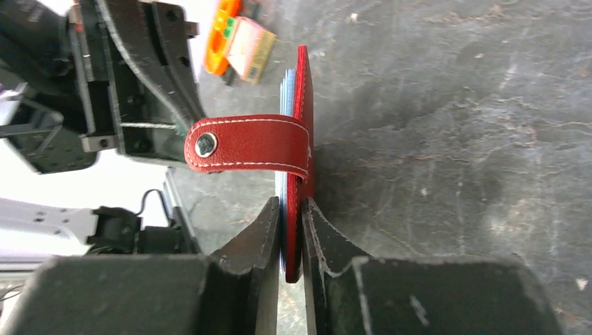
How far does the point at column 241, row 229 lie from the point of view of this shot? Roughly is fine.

0.35 metres

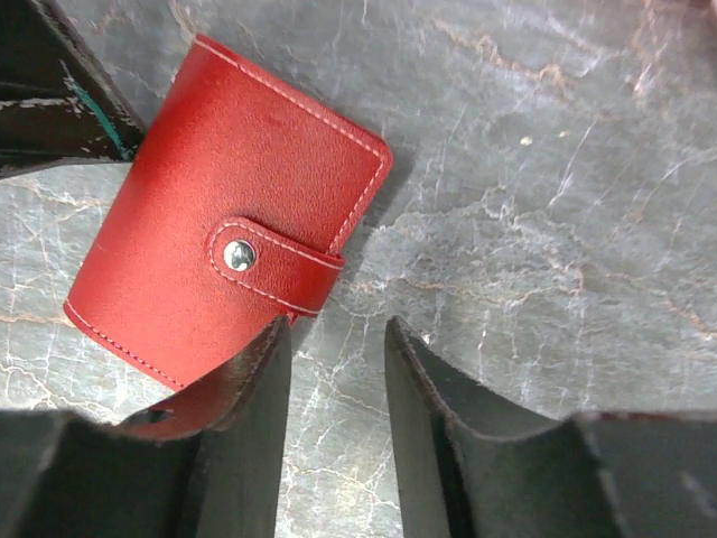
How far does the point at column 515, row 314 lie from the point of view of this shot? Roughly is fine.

0.17 metres

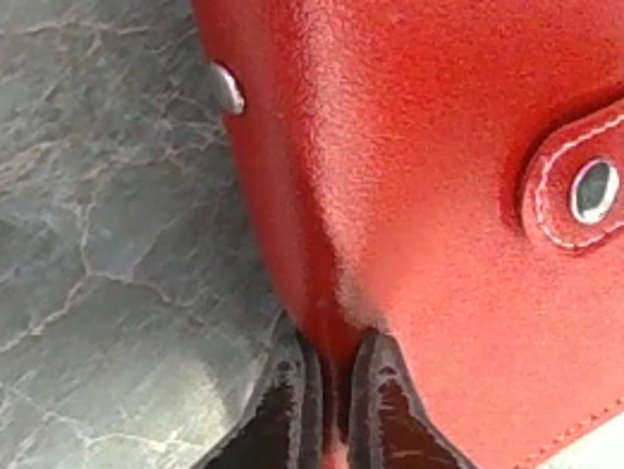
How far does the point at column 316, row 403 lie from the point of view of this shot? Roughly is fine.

0.11 metres

